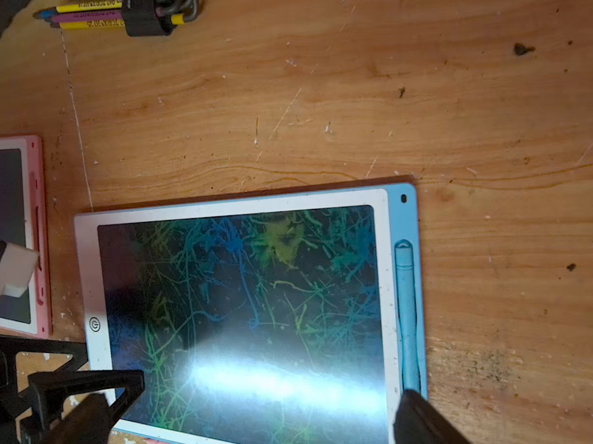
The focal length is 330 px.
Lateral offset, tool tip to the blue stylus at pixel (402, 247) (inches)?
About 3.5 inches to the right.
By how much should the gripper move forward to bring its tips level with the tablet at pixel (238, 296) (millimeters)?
Approximately 137 millimeters.
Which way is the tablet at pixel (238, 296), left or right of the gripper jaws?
Left, judging by the image.
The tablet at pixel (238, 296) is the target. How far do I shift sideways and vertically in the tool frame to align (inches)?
Move 0.5 inches to the left and 2.8 inches down.
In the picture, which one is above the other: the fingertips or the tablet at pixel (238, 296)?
The tablet at pixel (238, 296) appears above the fingertips in the picture.
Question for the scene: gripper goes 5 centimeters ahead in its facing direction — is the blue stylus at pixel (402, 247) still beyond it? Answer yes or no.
Yes.
